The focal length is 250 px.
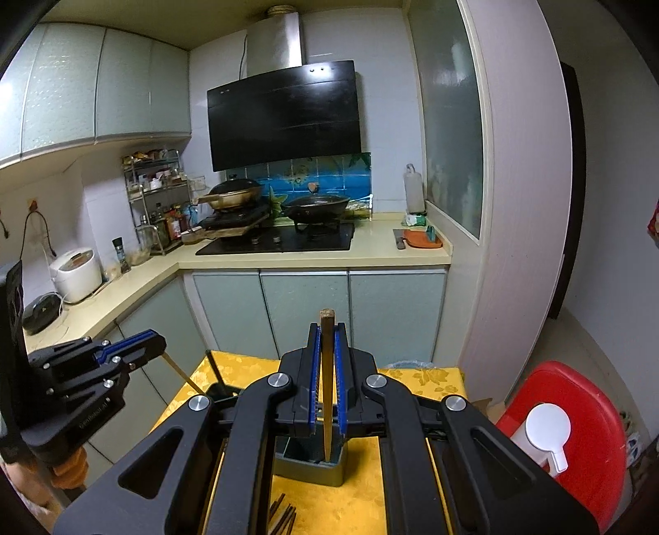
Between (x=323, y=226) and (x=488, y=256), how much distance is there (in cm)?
84.1

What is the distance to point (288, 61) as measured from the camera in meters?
1.01

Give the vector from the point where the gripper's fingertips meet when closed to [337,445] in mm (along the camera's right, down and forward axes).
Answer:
(14, 207, 162)

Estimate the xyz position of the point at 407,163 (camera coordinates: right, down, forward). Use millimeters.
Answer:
(437, -580, 1251)

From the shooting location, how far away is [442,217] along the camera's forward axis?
961 millimetres

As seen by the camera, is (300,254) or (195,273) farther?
(195,273)

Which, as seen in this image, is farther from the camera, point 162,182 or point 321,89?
point 162,182

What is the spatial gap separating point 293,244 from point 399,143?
79.6 cm

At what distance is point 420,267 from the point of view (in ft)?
2.97

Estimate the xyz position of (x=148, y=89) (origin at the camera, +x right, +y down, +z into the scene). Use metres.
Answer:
(-0.982, -0.998, 0.853)

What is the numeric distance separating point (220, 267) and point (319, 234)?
477mm

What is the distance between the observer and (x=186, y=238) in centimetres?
129.2

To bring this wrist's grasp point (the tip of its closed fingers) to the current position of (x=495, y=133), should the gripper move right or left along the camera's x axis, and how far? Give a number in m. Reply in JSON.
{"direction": "right", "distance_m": 0.404}

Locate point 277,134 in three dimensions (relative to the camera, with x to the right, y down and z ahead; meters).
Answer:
(-0.255, -0.705, 1.164)

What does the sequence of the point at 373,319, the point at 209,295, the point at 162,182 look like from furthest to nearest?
the point at 162,182 → the point at 209,295 → the point at 373,319

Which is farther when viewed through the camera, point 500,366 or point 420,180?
point 420,180

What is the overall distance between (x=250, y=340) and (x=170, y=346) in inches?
16.01

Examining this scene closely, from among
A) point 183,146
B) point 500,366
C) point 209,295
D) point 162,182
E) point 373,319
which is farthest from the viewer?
point 183,146

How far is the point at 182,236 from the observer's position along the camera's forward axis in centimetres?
128.3

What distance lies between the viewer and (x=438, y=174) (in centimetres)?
101.8

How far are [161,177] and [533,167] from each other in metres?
1.70

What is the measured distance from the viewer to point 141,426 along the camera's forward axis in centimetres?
69.6

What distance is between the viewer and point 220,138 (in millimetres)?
1200

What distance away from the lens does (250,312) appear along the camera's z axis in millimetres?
1111

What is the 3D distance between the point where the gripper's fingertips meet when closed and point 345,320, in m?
0.94

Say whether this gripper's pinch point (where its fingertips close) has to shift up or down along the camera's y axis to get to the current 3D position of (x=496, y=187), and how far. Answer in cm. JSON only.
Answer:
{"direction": "up", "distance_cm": 24.2}

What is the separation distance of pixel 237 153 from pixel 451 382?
55.03 inches
